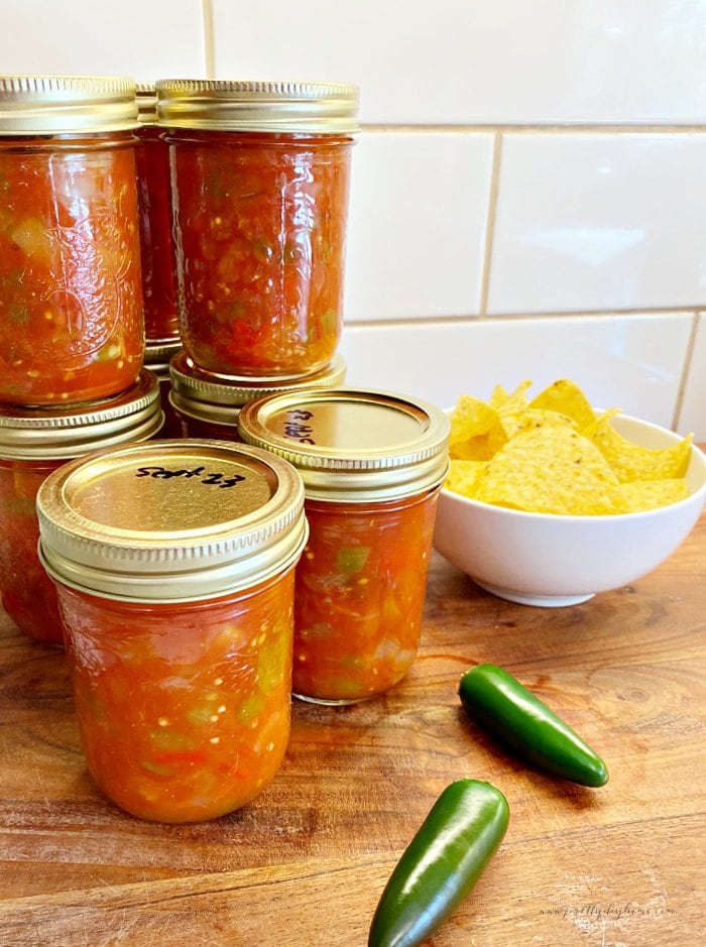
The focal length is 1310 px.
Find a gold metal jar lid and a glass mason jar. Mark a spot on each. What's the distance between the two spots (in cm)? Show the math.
Gold metal jar lid: at (170, 519), depth: about 37.2 cm
Glass mason jar: at (177, 618), depth: about 36.1 cm
Gap across the image: about 2.7 cm
Depth gap = 37.2 - 36.1 = 1.1 cm
Distance = sqrt(gap across the image^2 + depth gap^2) = sqrt(2.7^2 + 1.1^2) = 2.9 cm
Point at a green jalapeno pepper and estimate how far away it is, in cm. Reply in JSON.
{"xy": [528, 726], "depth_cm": 41.5}
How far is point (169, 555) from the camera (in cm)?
35.3
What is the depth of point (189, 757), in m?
0.378
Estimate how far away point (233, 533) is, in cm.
36.0
